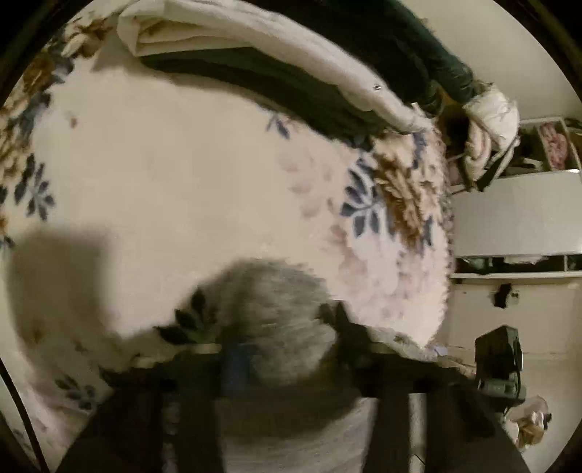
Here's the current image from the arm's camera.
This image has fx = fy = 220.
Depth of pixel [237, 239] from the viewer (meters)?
0.145 m

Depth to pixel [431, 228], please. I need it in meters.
0.359 m

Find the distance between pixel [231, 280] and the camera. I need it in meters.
0.134 m

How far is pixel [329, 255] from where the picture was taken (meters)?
0.196 m

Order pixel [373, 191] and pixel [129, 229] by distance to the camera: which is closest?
pixel [129, 229]

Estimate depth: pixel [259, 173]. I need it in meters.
0.156 m

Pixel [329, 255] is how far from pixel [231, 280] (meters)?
0.094 m

